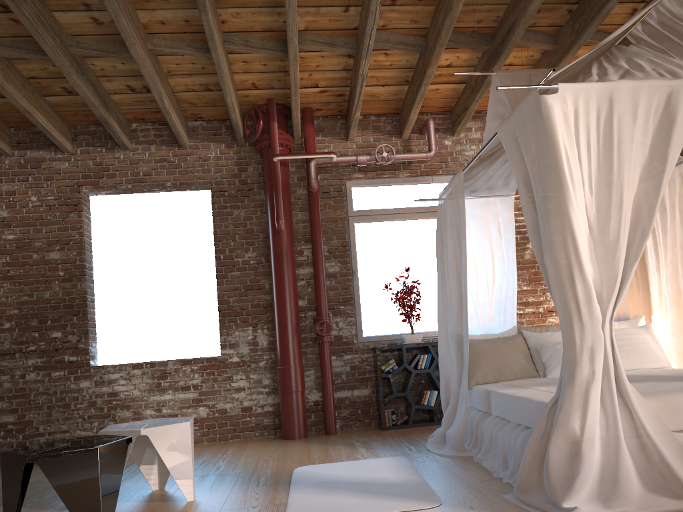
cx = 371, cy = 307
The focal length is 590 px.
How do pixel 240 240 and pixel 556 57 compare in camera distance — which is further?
pixel 240 240

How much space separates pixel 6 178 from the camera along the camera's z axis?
5969 mm

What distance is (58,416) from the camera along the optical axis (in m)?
5.87

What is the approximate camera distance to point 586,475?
2708 mm

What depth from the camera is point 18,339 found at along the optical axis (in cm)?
587

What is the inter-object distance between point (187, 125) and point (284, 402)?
3091mm

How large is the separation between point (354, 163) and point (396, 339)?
191cm

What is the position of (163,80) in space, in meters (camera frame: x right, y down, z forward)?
(-1.82, -1.99, 5.15)

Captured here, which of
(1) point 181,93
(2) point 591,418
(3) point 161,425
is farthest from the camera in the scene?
(1) point 181,93

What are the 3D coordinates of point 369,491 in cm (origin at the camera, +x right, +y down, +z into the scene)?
(0, 110, 349)

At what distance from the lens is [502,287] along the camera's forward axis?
16.9ft

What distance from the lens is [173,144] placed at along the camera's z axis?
6.18 meters

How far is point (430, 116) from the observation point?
256 inches

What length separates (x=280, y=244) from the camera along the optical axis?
19.4 ft

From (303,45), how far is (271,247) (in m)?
1.98

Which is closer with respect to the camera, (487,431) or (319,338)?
(487,431)

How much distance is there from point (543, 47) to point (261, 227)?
3209 millimetres

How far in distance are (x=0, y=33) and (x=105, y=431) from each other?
321 cm

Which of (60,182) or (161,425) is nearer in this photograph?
(161,425)

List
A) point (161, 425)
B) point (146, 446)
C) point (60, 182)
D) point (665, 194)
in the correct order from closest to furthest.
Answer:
point (161, 425), point (146, 446), point (665, 194), point (60, 182)

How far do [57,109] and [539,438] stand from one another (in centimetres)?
541

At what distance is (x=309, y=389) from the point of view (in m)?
6.16

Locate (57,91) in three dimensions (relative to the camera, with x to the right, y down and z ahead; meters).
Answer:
(-2.86, -1.97, 5.37)
